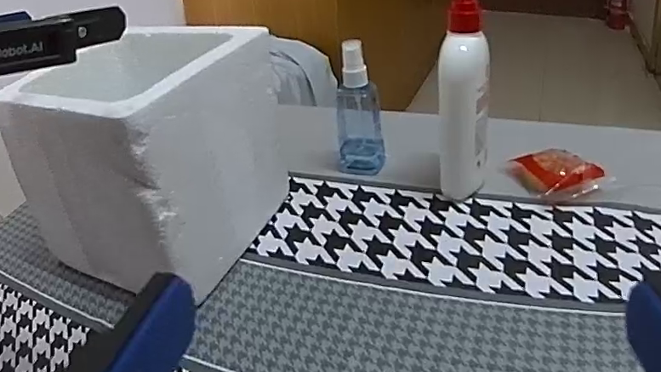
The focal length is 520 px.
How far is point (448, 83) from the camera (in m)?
0.420
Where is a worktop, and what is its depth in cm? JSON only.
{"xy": [494, 316], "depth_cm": 33.7}
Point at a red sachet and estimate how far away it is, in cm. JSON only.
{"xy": [558, 173], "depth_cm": 45.6}
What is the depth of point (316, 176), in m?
0.510
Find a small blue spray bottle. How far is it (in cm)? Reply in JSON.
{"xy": [360, 122], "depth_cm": 49.2}
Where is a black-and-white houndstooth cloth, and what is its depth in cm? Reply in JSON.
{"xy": [494, 367], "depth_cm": 29.9}
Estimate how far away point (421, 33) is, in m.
2.522
